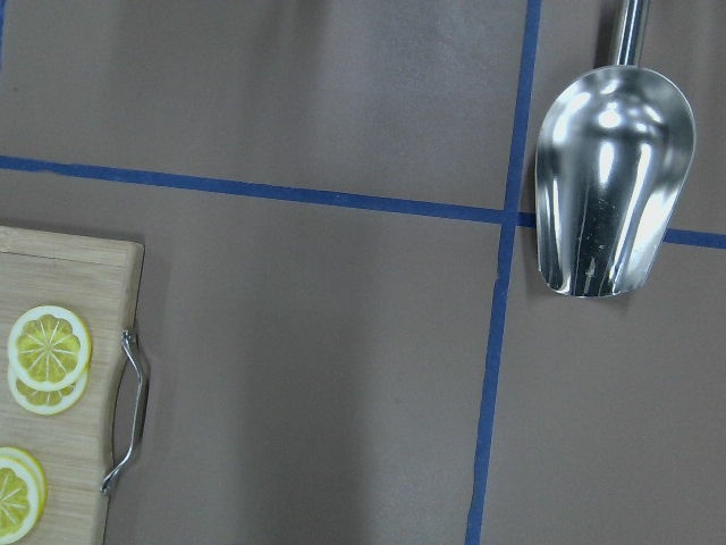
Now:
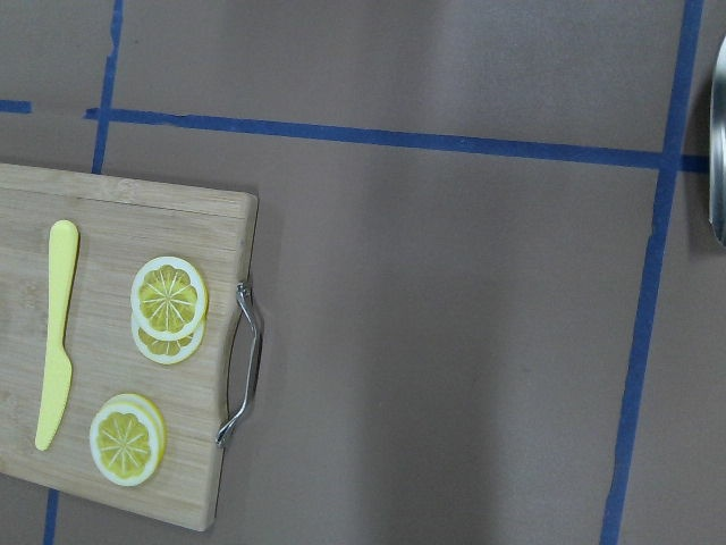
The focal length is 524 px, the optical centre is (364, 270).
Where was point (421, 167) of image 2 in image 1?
[301, 219]
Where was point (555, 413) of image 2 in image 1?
[423, 439]
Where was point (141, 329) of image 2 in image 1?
[19, 380]
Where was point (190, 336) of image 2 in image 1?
[72, 385]
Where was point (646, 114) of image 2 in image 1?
[489, 177]
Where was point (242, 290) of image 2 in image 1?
[127, 337]
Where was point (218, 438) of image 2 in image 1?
[102, 487]
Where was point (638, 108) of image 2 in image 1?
[483, 172]
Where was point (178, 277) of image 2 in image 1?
[60, 326]
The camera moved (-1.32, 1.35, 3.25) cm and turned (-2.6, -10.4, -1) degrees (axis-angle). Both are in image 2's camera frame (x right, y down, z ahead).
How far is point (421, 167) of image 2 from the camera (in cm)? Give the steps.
Match in image 1: (301, 219)
Lens distortion: small
Corrected for the turn = (301, 219) rotated by (2.6, 10.4, 1) degrees = (397, 195)
Disparity in y = 195 - 167 = 28 px
Pixels from centre = 195 - 270 = -75 px
Depth = (focal length * move down - pixels from centre * move ahead) / disparity = (524 * 1.35 - (-75) * 3.25) / 28 = (707.4 - (-243.75)) / 28 = 951.15 / 28 = 34.0 cm
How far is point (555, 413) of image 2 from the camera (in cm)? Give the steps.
Match in image 1: (423, 439)
Lens distortion: small
Corrected for the turn = (423, 439) rotated by (2.6, 10.4, 1) degrees = (518, 421)
Disparity in x = 518 - 555 = -37 px
Pixels from centre = 518 - 364 = 154 px
Depth = (focal length * move right - pixels from centre * move ahead) / disparity = (524 * (-1.32) - 154 * 3.25) / (-37) = (-691.68 - 500.5) / (-37) = -1192.18 / (-37) = 32.2 cm
